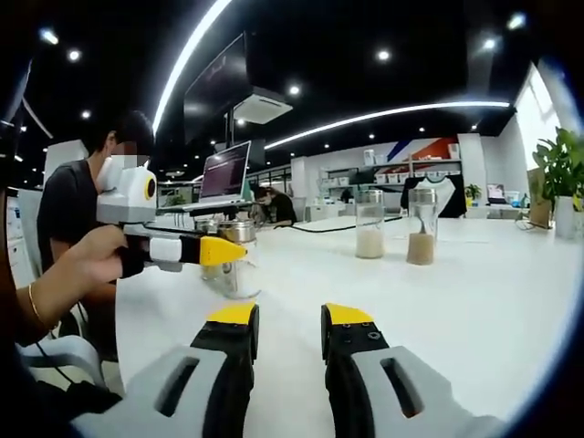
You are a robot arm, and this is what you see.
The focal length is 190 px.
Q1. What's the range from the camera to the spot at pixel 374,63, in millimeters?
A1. Somewhere near 1990 millimeters.

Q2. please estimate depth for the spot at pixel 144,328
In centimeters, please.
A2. About 12 centimeters.

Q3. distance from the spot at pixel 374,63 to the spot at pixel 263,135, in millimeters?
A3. I get 3606 millimeters.

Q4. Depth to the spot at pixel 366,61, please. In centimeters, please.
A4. Roughly 198 centimeters.

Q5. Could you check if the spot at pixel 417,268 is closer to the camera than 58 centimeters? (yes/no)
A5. Yes

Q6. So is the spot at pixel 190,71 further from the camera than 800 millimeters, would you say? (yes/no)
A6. Yes

